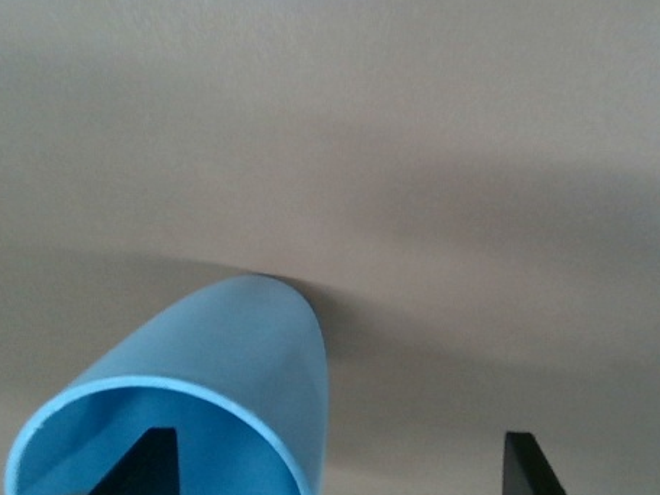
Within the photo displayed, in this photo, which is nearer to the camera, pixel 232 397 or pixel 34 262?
pixel 232 397

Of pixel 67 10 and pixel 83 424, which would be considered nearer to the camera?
pixel 83 424

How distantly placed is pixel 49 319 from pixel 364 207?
0.474 feet

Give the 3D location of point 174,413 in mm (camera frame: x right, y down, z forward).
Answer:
(-57, 62, 215)

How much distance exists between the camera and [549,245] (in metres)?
0.217

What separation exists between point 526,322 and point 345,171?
0.321 feet

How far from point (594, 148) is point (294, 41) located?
0.391 ft

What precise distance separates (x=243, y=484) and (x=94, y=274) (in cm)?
10.7

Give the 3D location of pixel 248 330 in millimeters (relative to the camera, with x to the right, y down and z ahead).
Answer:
(-25, 25, 175)

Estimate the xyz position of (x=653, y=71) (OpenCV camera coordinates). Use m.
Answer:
(0.118, -0.065, 0.193)

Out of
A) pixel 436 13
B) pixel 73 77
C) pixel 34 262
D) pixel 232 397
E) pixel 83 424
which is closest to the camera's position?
pixel 232 397

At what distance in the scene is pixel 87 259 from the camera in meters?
0.242

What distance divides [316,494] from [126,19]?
176 millimetres

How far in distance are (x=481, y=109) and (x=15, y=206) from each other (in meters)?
0.190

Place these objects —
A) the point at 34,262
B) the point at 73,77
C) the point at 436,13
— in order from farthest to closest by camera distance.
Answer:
1. the point at 34,262
2. the point at 73,77
3. the point at 436,13

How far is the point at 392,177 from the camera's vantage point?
216 mm

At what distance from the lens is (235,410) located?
13.5 centimetres

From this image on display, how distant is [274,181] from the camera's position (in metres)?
0.222

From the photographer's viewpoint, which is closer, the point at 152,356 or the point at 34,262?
the point at 152,356

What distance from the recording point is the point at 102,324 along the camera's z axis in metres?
0.250

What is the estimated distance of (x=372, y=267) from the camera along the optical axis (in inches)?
8.99

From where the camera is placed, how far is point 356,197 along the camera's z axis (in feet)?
0.723

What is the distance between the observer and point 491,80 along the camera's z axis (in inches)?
7.92
